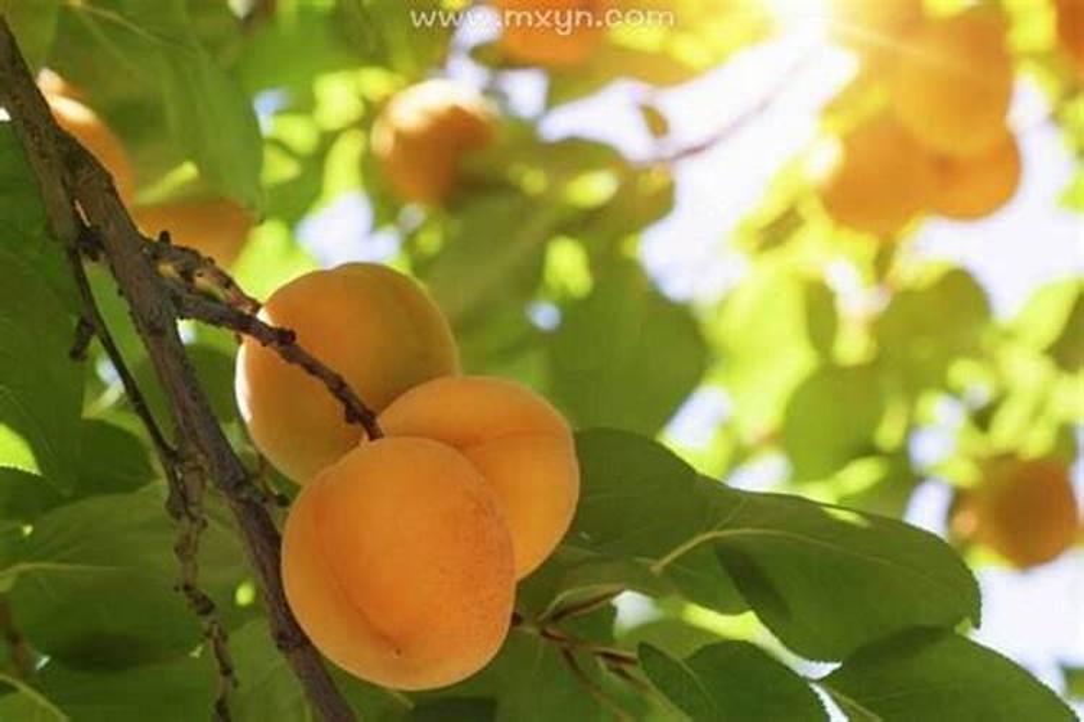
(1) length the apricot cluster near column 406, row 488 please
Use cm. Roughly is fine.
Solution: 8 centimetres.
(2) Width across the apricot cluster near column 406, row 488, please. Use cm. Roughly is fine.
Solution: 6 centimetres.
(3) What's the length of the vector from the apricot near column 401, row 565 to the twig near column 281, row 348, in cm? Roughly is fine.
Solution: 5 centimetres.
(4) What's the overall length of the twig near column 281, row 348, in cm? Roughly is fine.
Solution: 5 centimetres.
(5) Camera distance of the twig near column 281, row 348, in cm? Roughly is fine.
Solution: 63 centimetres.
(6) Does the apricot near column 401, row 565 measure less than 9 centimetres from side to side? Write 1 for yes and 0 for no.
Solution: 1
